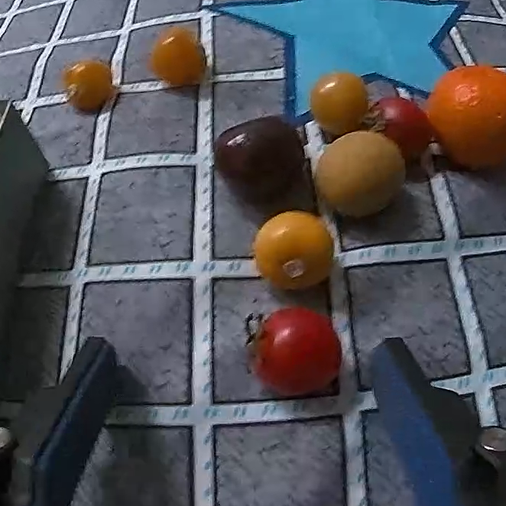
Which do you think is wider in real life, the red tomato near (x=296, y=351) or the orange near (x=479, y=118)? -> The orange
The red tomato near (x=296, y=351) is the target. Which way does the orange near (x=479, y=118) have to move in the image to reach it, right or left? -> Left
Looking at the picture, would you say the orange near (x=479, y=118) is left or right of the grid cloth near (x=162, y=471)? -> Right
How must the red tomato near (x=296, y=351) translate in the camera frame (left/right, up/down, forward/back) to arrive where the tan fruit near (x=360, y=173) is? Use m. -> 0.021 m to the right / 0.045 m up / 0.025 m forward
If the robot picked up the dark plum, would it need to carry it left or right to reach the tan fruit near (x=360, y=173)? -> Right
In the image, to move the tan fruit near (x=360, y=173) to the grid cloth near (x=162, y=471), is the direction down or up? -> Down
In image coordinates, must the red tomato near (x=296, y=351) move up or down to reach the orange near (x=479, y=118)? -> Up
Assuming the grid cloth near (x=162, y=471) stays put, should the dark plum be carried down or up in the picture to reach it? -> Down
